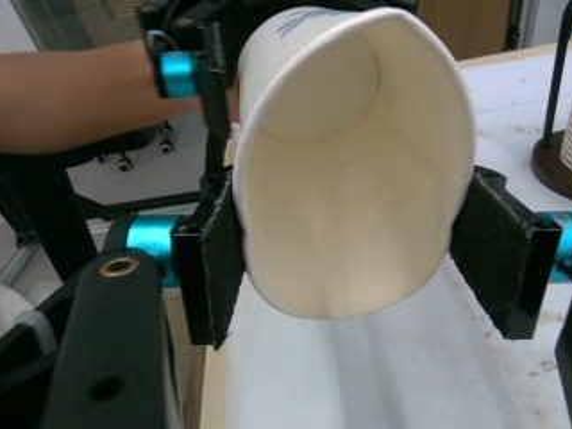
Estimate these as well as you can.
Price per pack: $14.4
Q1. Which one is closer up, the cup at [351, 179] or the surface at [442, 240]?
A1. the surface at [442, 240]

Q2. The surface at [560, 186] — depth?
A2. about 27.2 centimeters

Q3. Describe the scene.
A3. A black gripper with bright blue metal parts holds a paper cup over a white work surface. A person's bare arm reaches in from the left, and casters can be seen on the floor behind. On the right, part of a dark stand with a round brown base is in view.

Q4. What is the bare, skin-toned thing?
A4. It is a person's arm.

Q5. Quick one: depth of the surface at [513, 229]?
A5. about 7.8 centimeters

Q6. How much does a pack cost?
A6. A pack costs $14.4.

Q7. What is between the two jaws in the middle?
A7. It is a paper cup, tilted so that its open end faces the camera.

